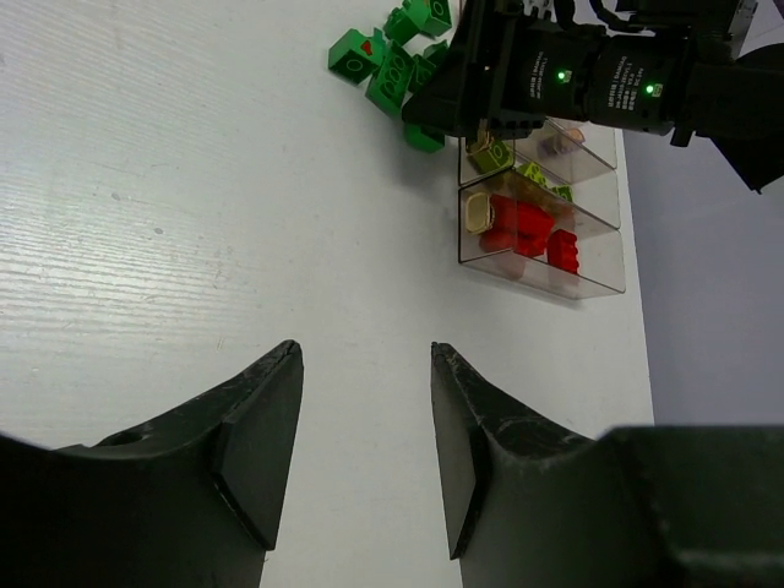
Straight-line check: does the green lego @ (429, 141) lie within 5.9 in of the fingertips?
a. No
b. Yes
Answer: a
The small green plastic brick @ (358, 54) to the right of fingertips?
a. No
b. Yes
Answer: a
